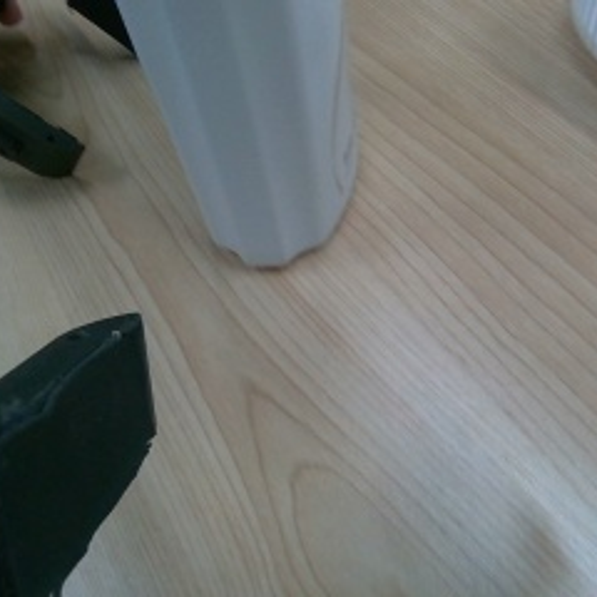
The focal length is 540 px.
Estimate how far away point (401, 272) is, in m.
0.19
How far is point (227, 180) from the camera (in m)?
0.16
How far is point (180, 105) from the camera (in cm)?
14.3
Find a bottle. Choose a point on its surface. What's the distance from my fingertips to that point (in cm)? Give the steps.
Where the fingertips would meet: at (412, 329), depth: about 11.2 cm
Bottle: at (245, 58), depth: about 13.1 cm
Ahead = object depth - fingertip depth = 13.1 - 11.2 = 1.9 cm
Right of the fingertips: about -3.9 cm
Down from the fingertips: about -6.5 cm
Distance = sqrt(ahead^2 + right^2 + down^2) = sqrt(1.9^2 + (-3.9)^2 + (-6.5)^2) = 7.8 cm
